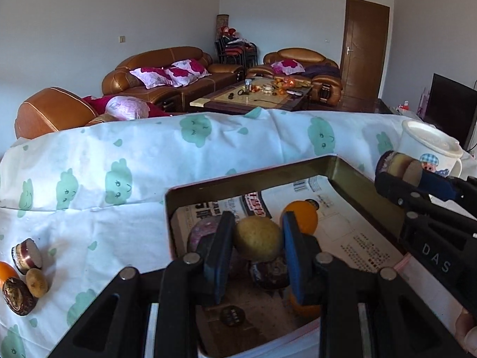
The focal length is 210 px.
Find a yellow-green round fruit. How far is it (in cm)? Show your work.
Position in the image: (259, 238)
Edges: (258, 215), (258, 262)
Apparent span = 262 - 215 = 47 px
Physical span ≈ 2.4 cm
Distance from the camera = focal length × physical span / apparent span = 210 × 2.4 / 47 = 10.7 cm
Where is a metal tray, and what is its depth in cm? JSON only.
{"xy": [250, 182], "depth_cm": 22.0}
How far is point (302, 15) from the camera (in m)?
3.36
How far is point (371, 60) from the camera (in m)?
3.45
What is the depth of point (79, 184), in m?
0.22
